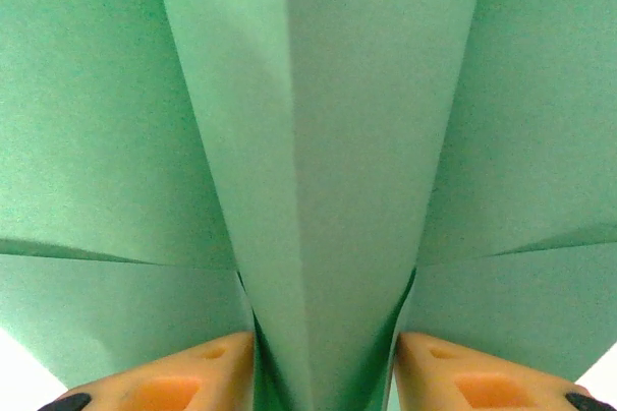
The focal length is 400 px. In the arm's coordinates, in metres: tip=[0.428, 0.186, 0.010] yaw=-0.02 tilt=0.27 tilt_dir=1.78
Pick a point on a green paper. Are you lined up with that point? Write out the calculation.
Green paper: at (105, 176)
Where the gripper would land: (328, 352)
Gap right in the picture ≈ -0.039 m
Gap up in the picture ≈ 0.043 m
Picture right, in the arm's axes = (cos(yaw), sin(yaw)) = (cos(-0.02), sin(-0.02)) = (1.000, -0.020)
Picture up, in the arm's axes = (-sin(yaw), cos(yaw)) = (0.020, 1.000)
Move = gap right * picture right + gap up * picture up = -0.039 * (1.000, -0.020) + 0.043 * (0.020, 1.000) = (-0.038, 0.044) m
Target = tip + move = (0.428, 0.186) + (-0.038, 0.044) = (0.390, 0.230) m
Length of the move = sqrt((-0.038)^2 + 0.044^2) = 0.058 m
Lined up (within 0.02 m)? 0.058 >= 0.02, so no
